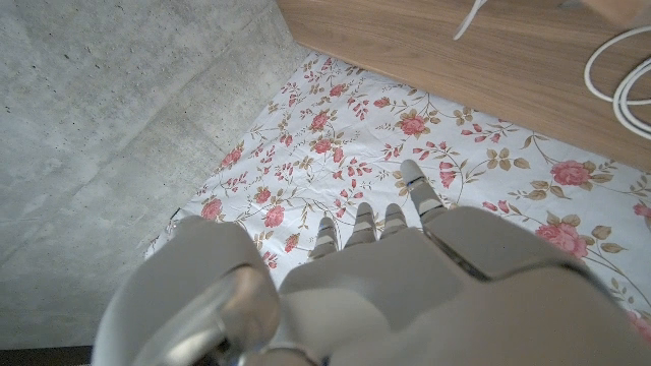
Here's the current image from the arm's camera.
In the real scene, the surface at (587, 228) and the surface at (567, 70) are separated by 22 cm, point to point.
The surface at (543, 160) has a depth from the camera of 41 cm.
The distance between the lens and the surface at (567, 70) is 33 cm.
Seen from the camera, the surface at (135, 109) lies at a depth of 74 cm.
